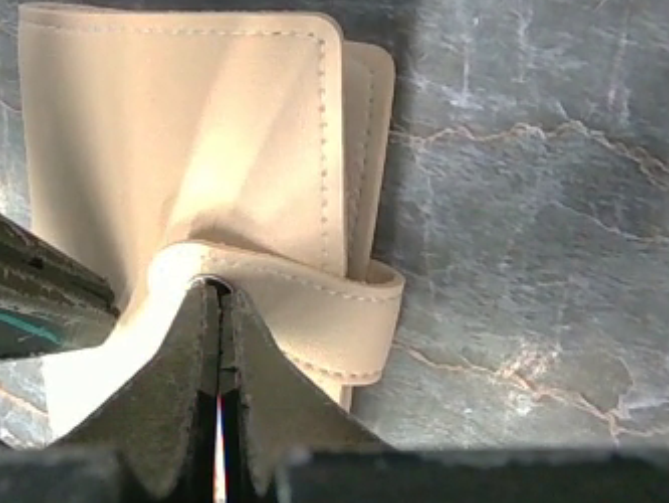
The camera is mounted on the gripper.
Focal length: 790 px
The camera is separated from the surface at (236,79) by 141 mm.
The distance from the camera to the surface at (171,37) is 145 mm.
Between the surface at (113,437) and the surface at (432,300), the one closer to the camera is the surface at (113,437).
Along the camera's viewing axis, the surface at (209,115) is 144 mm out.
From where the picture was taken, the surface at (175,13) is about 155 mm away.
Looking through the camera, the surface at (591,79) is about 135 mm away.
